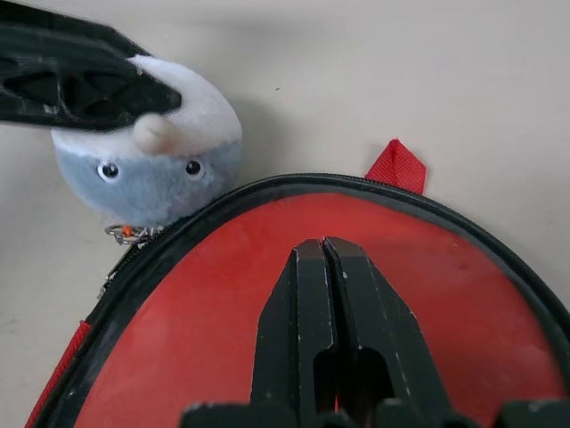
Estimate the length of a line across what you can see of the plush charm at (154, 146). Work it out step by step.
Real size ≈ 6.8 cm
Opposite edges: (90, 205), (217, 89)
Size in pixels = √((217 - 90)² + (205 - 89)²) = 172 px
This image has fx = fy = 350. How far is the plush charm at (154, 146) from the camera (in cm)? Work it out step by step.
Distance from the camera = focal length · real size / size in pixels = 350 · 6.8 / 172 = 13.8 cm
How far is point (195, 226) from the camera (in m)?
0.147
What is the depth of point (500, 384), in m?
0.105
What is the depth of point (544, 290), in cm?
11.8
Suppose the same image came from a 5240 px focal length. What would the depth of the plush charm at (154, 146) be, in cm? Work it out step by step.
Distance from the camera = focal length · real size / size in pixels = 5240 · 6.8 / 172 = 207.2 cm
